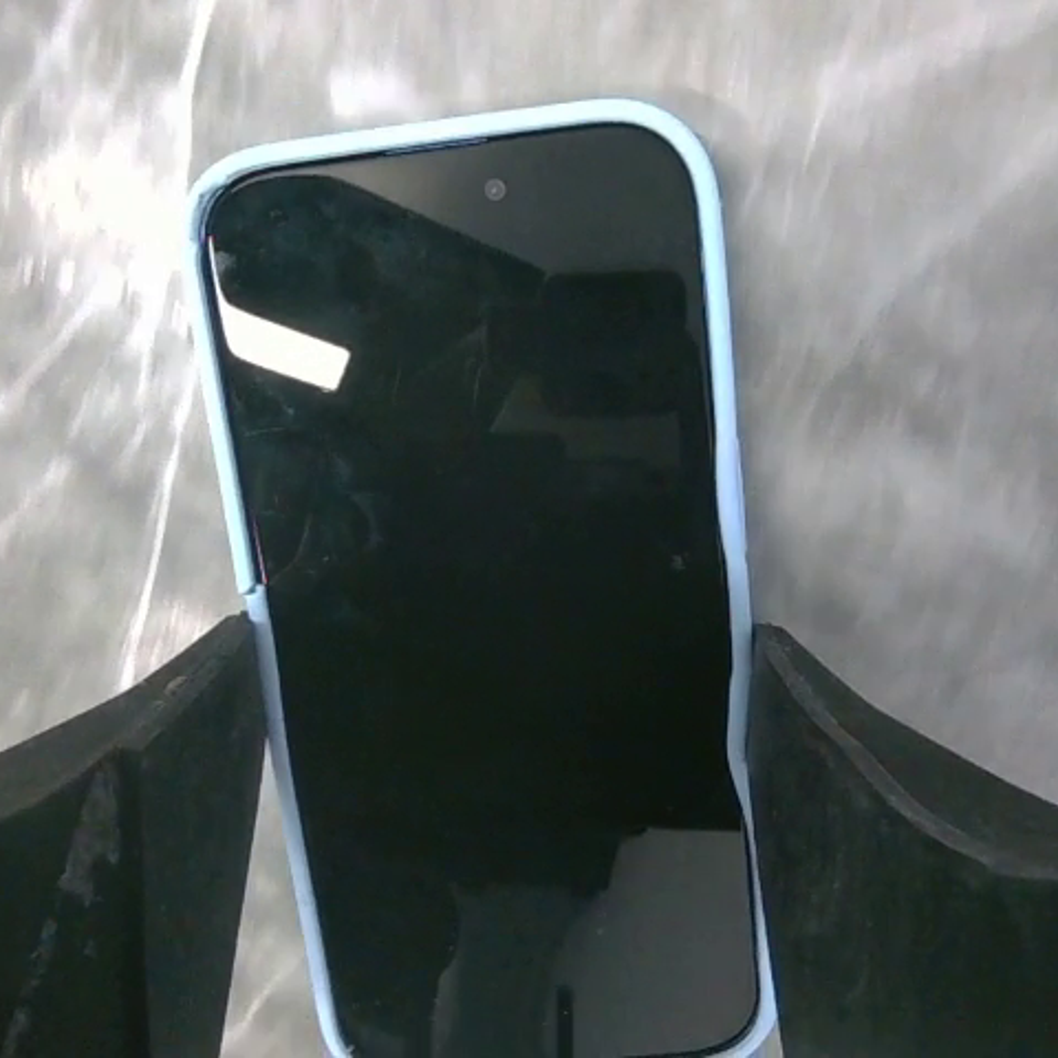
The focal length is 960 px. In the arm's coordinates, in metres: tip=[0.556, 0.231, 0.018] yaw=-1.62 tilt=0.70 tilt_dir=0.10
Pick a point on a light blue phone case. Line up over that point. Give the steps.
Light blue phone case: at (721, 397)
Where the gripper would land: (513, 644)
Gap right in the picture ≈ 0.031 m
Gap up in the picture ≈ 0.038 m
Picture right, in the arm's axes = (cos(yaw), sin(yaw)) = (cos(-1.62), sin(-1.62)) = (-0.049, -0.999)
Picture up, in the arm's axes = (-sin(yaw), cos(yaw)) = (0.999, -0.049)
Move = gap right × picture right + gap up × picture up = 0.031 × (-0.049, -0.999) + 0.038 × (0.999, -0.049) = (0.036, -0.033) m
Target = tip + move = (0.556, 0.231) + (0.036, -0.033) = (0.592, 0.198) m
Length of the move = √(0.036² + (-0.033)²) = 0.049 m
Lined up before the move (within 0.02 m)? 0.049 ≥ 0.02, so no
